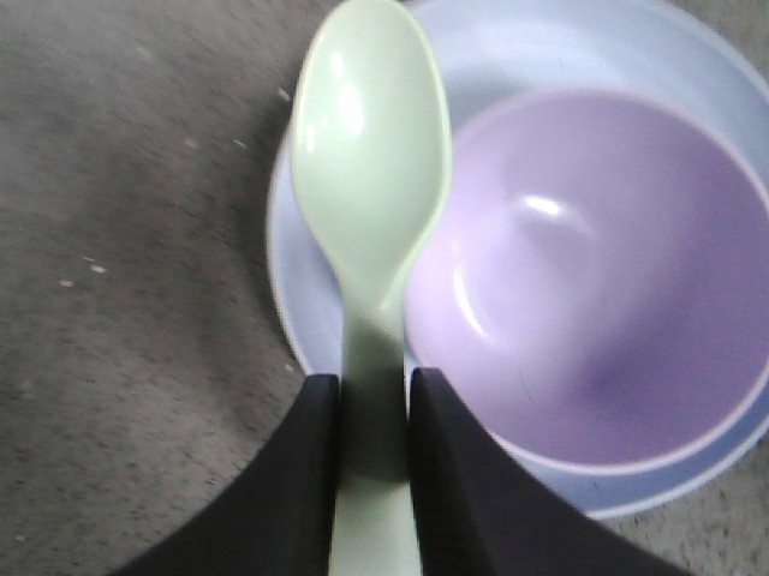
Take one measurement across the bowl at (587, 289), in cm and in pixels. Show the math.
Real size ≈ 13.2 cm
Endpoints: (587, 89), (587, 472)
Size in the image = 472 − 89 = 383 px
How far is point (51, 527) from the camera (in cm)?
23.3
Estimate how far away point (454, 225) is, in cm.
24.2
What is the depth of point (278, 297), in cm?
21.8
